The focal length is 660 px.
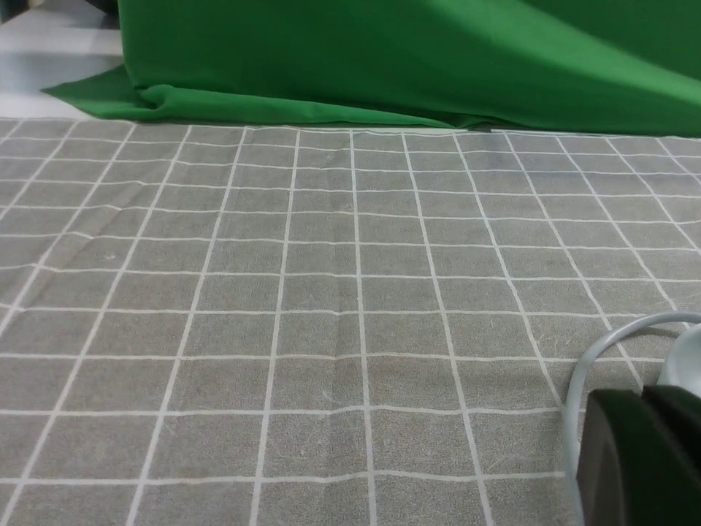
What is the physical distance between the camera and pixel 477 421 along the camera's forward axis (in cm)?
31.9

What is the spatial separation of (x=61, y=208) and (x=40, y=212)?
1.4 cm

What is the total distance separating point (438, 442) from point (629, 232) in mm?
243

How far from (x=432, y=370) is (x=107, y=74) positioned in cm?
49.7

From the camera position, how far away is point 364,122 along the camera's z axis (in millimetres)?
606

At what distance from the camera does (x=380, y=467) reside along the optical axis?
11.66 inches

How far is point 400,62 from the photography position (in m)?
0.584

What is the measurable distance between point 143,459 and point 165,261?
0.509ft

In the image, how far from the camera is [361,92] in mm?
603

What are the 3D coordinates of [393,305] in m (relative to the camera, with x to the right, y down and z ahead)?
(0.025, 0.026, 0.391)

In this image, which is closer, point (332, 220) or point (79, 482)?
point (79, 482)

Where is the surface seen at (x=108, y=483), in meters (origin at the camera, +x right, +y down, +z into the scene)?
(-0.104, 0.095, 0.290)

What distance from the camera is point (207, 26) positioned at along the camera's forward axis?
22.55 inches

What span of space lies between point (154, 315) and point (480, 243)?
0.705 feet

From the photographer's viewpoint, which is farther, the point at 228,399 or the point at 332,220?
the point at 332,220

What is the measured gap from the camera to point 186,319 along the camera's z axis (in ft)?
1.245

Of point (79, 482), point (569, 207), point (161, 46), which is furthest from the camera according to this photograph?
point (161, 46)

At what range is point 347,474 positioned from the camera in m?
0.293

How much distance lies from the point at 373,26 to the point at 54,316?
35.0 centimetres

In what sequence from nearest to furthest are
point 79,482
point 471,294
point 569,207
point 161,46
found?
point 79,482 → point 471,294 → point 569,207 → point 161,46

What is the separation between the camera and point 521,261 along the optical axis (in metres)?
0.430

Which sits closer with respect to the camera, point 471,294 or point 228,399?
point 228,399

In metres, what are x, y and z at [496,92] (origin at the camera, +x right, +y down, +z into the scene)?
(0.133, -0.155, 0.597)
